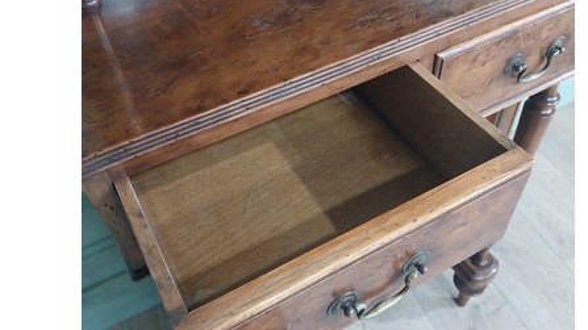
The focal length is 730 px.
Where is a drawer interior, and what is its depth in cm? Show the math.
Position in the image: (303, 182)
Edge pixels: (155, 239), (461, 116)
Size in the image = √((461 − 155)² + (239 − 116)²) = 330 px
Actual size ≈ 35.2 cm
Depth = focal length × actual size ÷ size in the image = 730 × 35.2 ÷ 330 = 77.9 cm
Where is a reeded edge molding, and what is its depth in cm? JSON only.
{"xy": [311, 79], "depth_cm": 68.0}
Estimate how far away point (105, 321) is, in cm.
107.2
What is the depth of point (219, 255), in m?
0.731
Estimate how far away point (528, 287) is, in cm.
109.7
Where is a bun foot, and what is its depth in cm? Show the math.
Position in the image: (474, 275)
Edge pixels: (457, 304), (490, 253)
Size in the image = √((490 − 457)² + (304 − 253)²) = 61 px
Actual size ≈ 8.0 cm
Depth = focal length × actual size ÷ size in the image = 730 × 8.0 ÷ 61 = 95.7 cm
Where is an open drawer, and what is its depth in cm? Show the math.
Position in the image: (317, 218)
Edge pixels: (159, 289), (503, 136)
Size in the image = √((503 − 159)² + (289 − 136)²) = 376 px
Actual size ≈ 37.9 cm
Depth = focal length × actual size ÷ size in the image = 730 × 37.9 ÷ 376 = 73.6 cm
